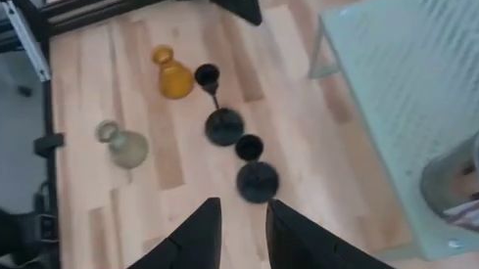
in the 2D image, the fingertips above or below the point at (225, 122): below
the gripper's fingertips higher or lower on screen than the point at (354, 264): higher
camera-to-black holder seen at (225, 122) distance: 52.9 cm
